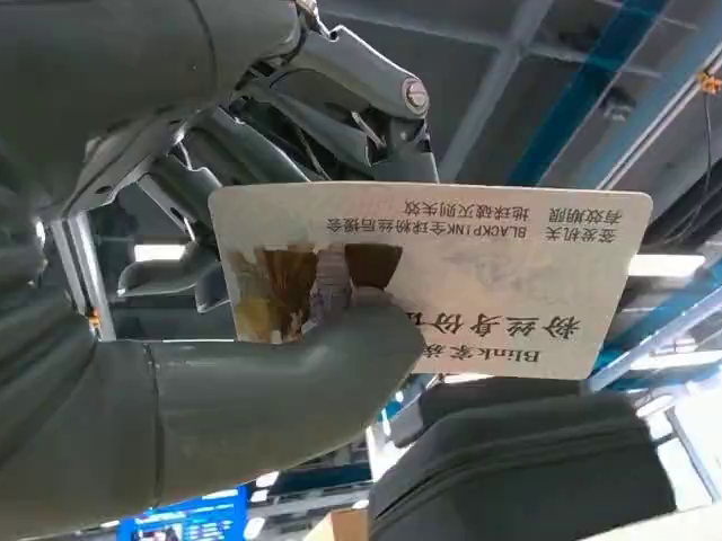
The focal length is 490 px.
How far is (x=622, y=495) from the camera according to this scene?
352 mm

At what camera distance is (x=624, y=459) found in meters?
0.365

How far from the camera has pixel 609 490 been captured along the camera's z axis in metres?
0.351

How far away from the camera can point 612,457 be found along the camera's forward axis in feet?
1.186
